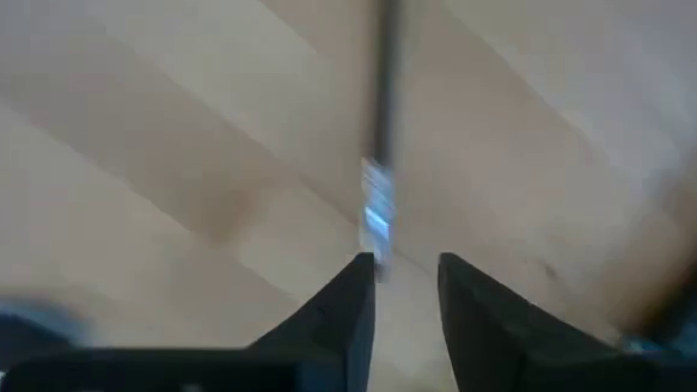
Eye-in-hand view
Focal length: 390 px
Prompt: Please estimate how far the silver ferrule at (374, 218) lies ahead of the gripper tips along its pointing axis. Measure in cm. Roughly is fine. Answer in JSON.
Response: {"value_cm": 9}

